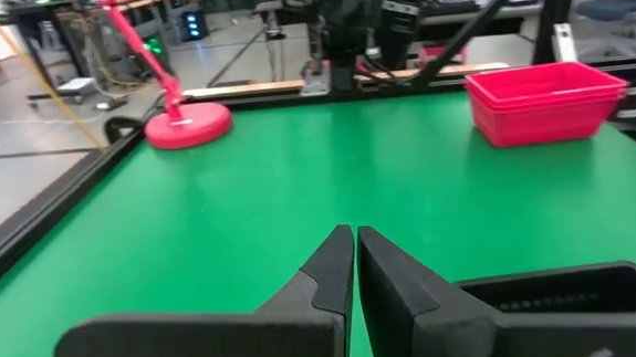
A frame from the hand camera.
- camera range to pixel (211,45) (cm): 523.4
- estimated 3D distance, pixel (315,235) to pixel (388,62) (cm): 59.2
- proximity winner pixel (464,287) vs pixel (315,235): pixel (464,287)
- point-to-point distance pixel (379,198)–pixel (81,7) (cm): 498.3
